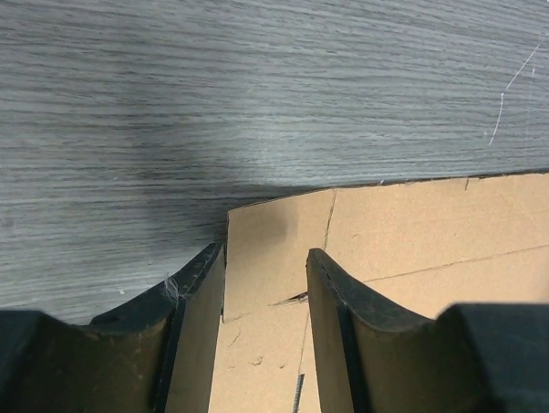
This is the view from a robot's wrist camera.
Query: What distance separates the surface at [146, 50] from the camera? Round it. Write numbers in words.
Result: Five inches
Query: Camera-to-surface at [238, 100] range? Round it. Write numbers in words.
Result: Five inches
Query: Find the distance between the surface at [70, 205] and the camera. Round it. Write numbers in words.
Result: Five inches
Query: Would the surface at [162, 345] be more than 5.8 inches from the camera in this shot? Answer yes or no.
Result: No
Query: How far from the camera would you say the surface at [160, 213] is? Round it. Write numbers in words.
Result: Six inches
